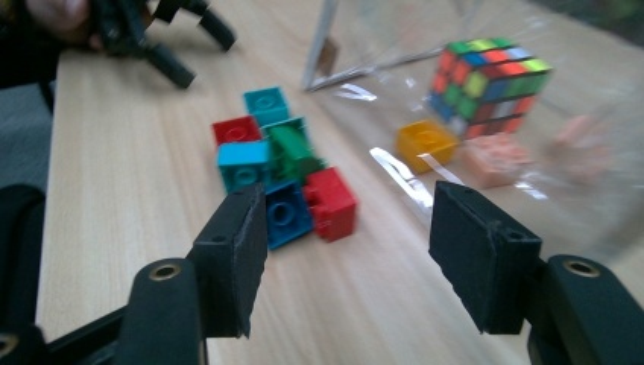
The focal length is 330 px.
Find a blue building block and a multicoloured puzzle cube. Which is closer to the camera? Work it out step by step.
Blue building block: at (289, 218), depth ≈ 19.7 cm
Multicoloured puzzle cube: at (491, 78), depth ≈ 22.4 cm
Depths: 19.7 < 22.4
Answer: blue building block
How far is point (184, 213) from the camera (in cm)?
21.8
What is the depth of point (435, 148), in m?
0.24
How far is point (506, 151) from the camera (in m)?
0.25
